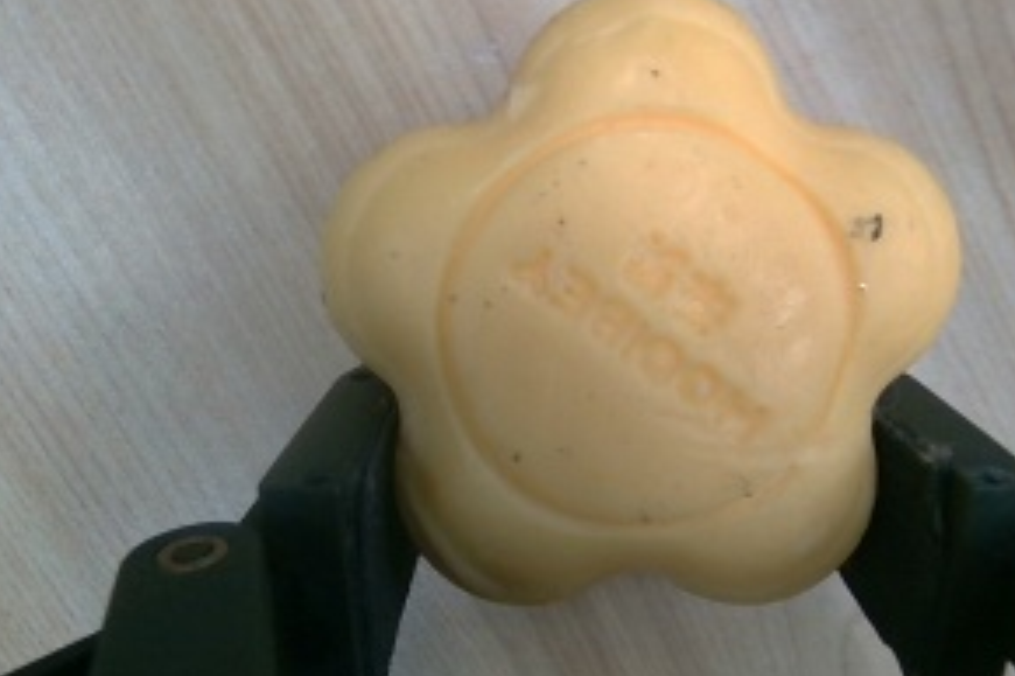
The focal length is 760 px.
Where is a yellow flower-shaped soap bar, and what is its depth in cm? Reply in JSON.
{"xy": [642, 264], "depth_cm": 6.7}
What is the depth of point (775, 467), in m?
0.073
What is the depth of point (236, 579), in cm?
6.5
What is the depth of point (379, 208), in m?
0.071
